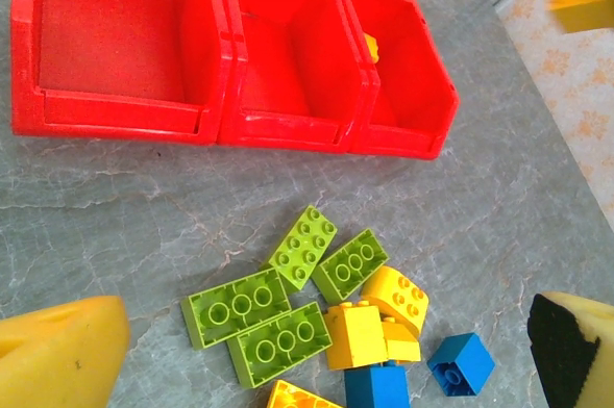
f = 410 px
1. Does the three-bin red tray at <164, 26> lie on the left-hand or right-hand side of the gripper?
Left
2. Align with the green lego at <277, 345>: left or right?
Left
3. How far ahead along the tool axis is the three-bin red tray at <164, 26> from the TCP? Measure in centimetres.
29.7 centimetres
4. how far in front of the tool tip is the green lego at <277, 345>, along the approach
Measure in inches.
4.6 inches
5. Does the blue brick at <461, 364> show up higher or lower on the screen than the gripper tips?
Lower
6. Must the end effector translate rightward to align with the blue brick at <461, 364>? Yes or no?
Yes
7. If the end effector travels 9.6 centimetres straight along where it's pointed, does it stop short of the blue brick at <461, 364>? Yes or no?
Yes
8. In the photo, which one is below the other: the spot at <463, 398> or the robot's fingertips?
The spot at <463, 398>
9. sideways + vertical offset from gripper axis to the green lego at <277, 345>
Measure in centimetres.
Left 3.0 centimetres, then down 14.7 centimetres
